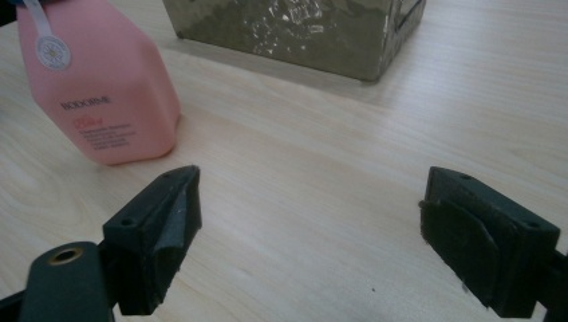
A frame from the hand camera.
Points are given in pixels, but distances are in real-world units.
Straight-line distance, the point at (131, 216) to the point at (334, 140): 17.2cm.
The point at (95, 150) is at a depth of 20.6cm.
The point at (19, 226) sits 19.3cm from the camera.
